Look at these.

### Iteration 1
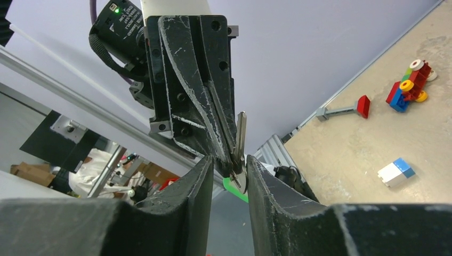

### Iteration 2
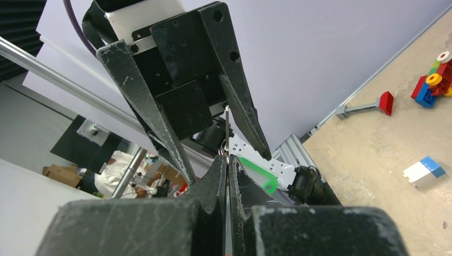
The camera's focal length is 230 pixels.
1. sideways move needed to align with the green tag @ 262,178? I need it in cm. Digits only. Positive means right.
8.1
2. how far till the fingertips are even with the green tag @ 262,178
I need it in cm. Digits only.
22.4
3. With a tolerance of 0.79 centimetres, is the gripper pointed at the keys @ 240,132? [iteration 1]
No.
